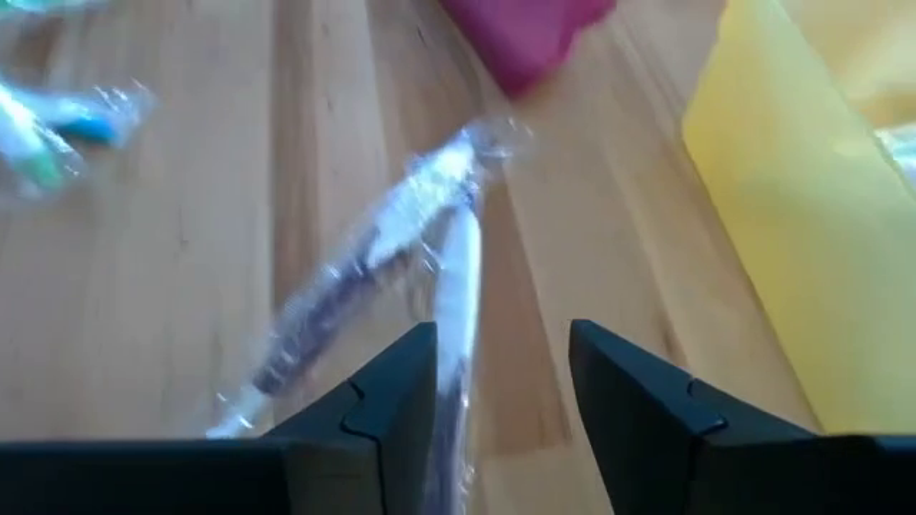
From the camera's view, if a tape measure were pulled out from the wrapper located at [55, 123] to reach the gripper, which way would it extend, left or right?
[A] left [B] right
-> B
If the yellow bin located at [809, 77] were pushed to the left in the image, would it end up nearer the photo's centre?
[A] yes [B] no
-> A
